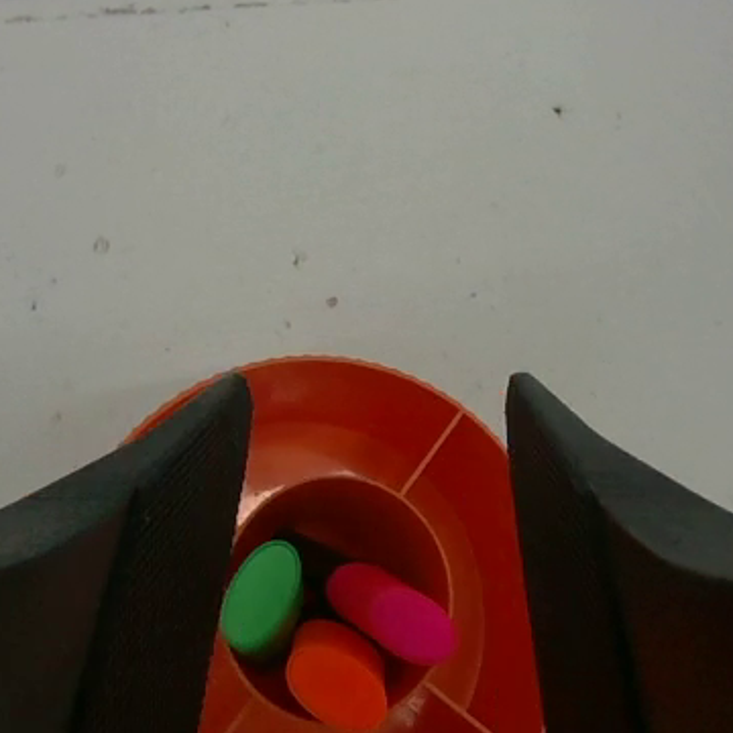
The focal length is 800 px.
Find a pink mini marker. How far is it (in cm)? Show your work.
Position in the image: (412, 628)
Edge pixels: (331, 578), (453, 651)
Span in pixels = √((453 - 331)² + (651 - 578)²) = 142 px
Physical span ≈ 3.6 cm
Depth = focal length · physical span / span in pixels = 800 · 3.6 / 142 = 20.3 cm
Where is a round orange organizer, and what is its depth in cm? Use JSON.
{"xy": [326, 428], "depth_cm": 27.0}
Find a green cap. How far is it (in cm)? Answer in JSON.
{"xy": [263, 601], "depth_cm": 18.7}
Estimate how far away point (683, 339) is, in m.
0.410
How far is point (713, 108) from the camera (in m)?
0.498
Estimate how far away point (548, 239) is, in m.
0.420
